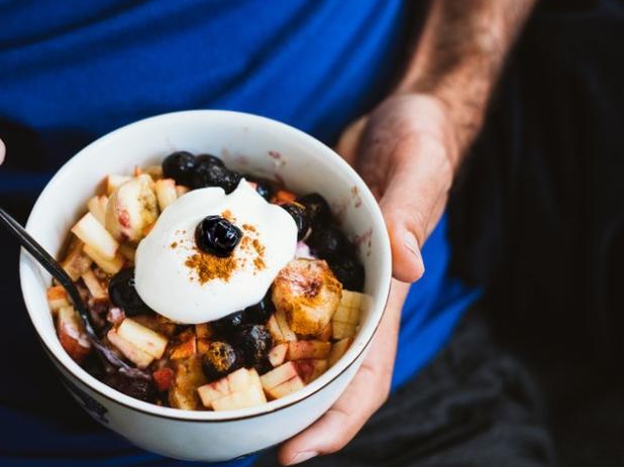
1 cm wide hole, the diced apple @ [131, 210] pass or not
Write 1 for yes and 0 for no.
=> 0
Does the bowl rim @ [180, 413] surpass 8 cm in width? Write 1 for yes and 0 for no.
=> 1
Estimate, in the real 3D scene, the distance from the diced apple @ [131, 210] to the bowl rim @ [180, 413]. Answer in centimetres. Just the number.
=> 9.4
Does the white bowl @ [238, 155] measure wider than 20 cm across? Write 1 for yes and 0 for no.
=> 0
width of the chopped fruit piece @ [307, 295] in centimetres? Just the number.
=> 2.6
